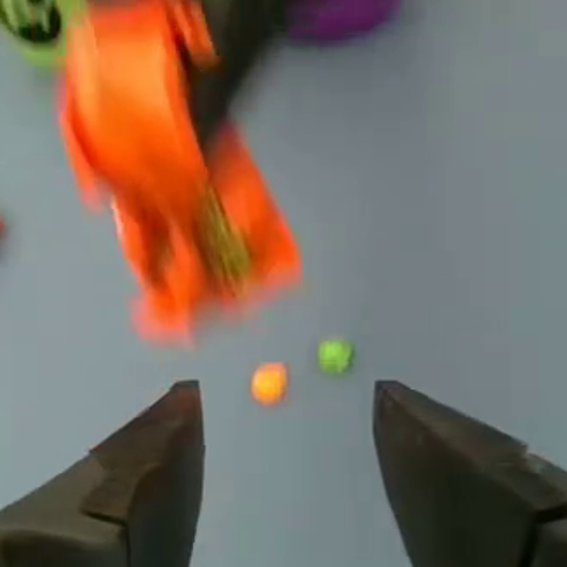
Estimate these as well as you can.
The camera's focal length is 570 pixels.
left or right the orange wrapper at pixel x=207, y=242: left
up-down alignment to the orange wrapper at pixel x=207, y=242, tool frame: up by 1.3 inches
